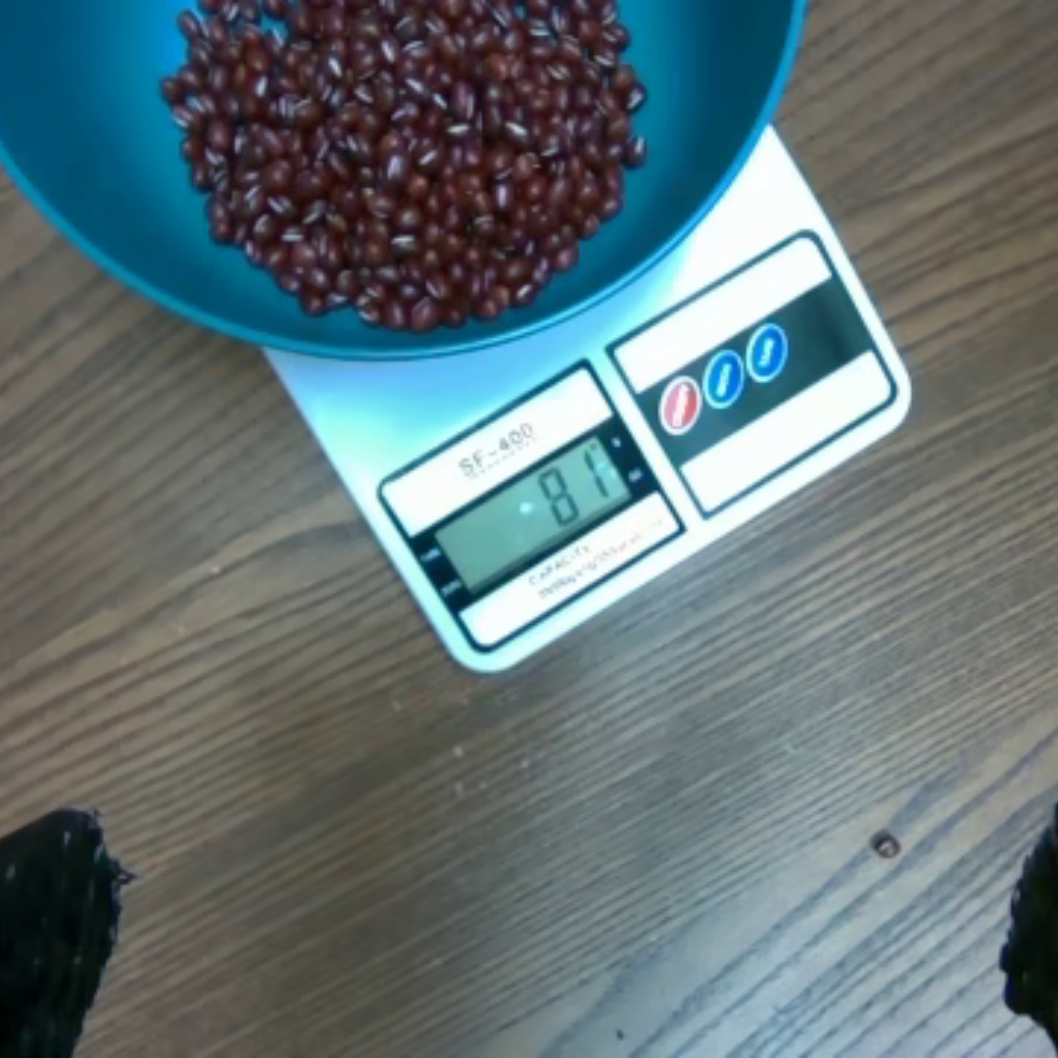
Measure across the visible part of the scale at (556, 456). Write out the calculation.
Actual size ≈ 15.1 cm
Edge pixels: (367, 522), (836, 241)
Size in the image = sqrt((836 - 367)^2 + (522 - 241)^2) = 547 px
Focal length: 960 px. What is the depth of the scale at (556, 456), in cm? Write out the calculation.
Distance = focal length * actual size / size in the image = 960 * 15.1 / 547 = 26.5 cm
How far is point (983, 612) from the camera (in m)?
0.290
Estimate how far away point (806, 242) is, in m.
0.266
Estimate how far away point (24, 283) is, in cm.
27.3
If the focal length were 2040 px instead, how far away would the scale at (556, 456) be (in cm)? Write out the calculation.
Distance = focal length * actual size / size in the image = 2040 * 15.1 / 547 = 56.3 cm
